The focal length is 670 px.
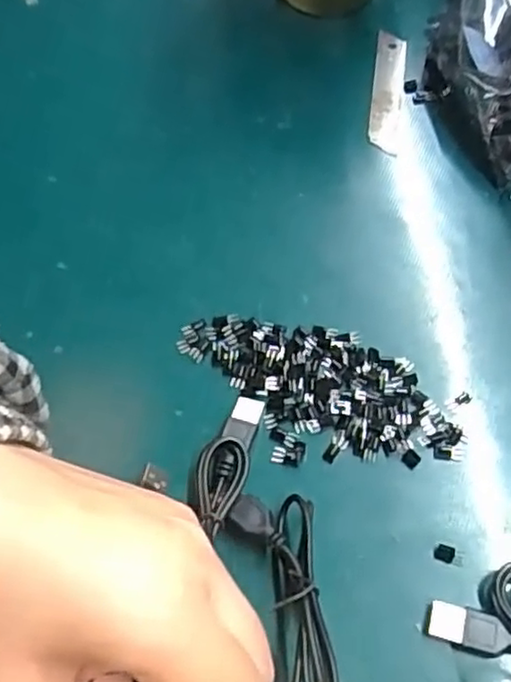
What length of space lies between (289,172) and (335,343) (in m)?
0.108

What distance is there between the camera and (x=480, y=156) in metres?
0.350

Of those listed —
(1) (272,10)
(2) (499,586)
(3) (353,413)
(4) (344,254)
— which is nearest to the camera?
(2) (499,586)

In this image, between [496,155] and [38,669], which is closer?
[38,669]

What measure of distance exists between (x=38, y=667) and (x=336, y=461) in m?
0.148

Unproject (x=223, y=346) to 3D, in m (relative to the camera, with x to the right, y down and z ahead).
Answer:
(-0.014, 0.002, 0.315)

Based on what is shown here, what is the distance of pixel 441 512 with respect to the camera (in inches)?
10.86

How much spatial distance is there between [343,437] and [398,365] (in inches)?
1.72

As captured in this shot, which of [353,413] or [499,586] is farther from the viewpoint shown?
[353,413]

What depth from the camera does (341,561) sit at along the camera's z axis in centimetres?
26.9

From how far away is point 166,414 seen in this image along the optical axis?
0.303m

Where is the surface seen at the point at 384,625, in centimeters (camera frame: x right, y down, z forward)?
(5.0, 11.0, 25.9)

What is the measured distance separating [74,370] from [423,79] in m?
0.258

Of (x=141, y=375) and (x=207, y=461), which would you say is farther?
(x=141, y=375)

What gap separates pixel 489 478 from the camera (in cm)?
28.3

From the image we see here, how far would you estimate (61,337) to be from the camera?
1.066 ft

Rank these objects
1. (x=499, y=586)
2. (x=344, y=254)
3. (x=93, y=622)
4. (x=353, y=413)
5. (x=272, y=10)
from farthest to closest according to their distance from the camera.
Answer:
1. (x=272, y=10)
2. (x=344, y=254)
3. (x=353, y=413)
4. (x=499, y=586)
5. (x=93, y=622)

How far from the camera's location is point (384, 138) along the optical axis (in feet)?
1.212

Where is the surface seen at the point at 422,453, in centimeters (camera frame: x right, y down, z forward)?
(7.4, 4.9, 28.9)

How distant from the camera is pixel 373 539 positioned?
0.272 meters

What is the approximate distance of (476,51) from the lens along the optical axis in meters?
0.348

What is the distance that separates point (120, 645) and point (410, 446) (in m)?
0.159
